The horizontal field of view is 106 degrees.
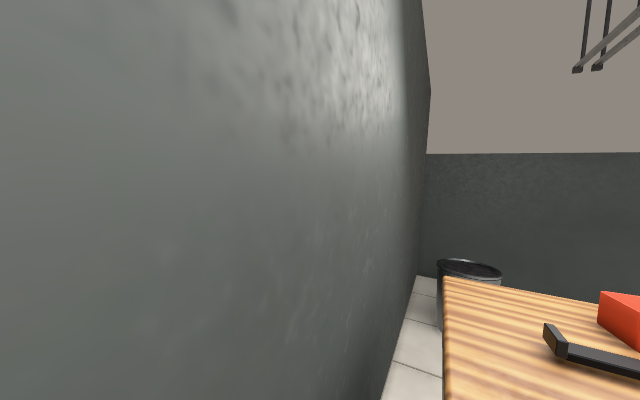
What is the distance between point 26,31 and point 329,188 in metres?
0.426

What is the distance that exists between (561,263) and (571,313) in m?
2.680

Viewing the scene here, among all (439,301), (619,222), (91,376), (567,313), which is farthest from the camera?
(619,222)

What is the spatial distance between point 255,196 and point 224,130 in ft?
0.290

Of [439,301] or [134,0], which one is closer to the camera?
[134,0]

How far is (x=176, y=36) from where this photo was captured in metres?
0.207

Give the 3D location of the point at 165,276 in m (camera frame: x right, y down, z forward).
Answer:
(-0.136, 0.067, 0.214)

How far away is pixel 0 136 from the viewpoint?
12.9 cm

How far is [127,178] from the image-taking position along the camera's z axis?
18.2 cm

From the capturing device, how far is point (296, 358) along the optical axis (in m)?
0.440

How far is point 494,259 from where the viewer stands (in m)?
2.848

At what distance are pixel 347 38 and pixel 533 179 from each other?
122.48 inches

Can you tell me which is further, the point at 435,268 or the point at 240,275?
the point at 435,268

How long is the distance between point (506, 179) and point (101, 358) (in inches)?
136.46

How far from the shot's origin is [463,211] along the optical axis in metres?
2.969

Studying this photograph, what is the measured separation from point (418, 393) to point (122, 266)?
1.740 m

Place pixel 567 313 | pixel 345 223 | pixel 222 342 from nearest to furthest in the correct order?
pixel 222 342, pixel 345 223, pixel 567 313

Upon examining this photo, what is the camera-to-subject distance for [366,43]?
2.163 ft

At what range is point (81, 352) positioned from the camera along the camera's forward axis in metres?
0.166

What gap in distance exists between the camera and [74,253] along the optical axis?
15.9cm

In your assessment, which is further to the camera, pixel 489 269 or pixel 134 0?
pixel 489 269

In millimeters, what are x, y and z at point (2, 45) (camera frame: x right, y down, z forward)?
(-166, -81, 127)

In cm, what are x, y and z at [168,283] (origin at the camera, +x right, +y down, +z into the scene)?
(-13.5, 7.4, 21.7)
